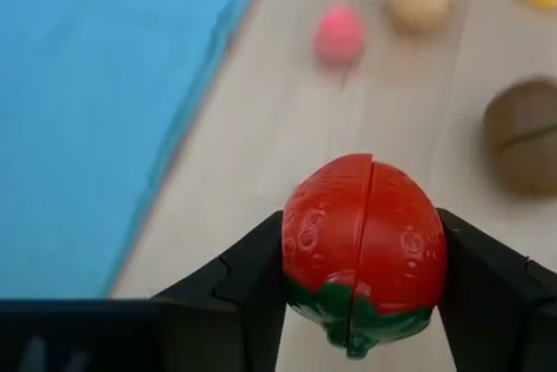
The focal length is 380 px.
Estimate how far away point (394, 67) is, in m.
0.24
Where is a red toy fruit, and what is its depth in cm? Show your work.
Position in the image: (364, 244)
Endpoints: (297, 188), (429, 320)
Apparent size = √((429 - 297)² + (320 - 188)²) = 187 px
Actual size ≈ 4.1 cm
Depth = focal length · actual size / apparent size = 380 · 4.1 / 187 = 8.3 cm
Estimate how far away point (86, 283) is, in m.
0.19
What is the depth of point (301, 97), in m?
0.23
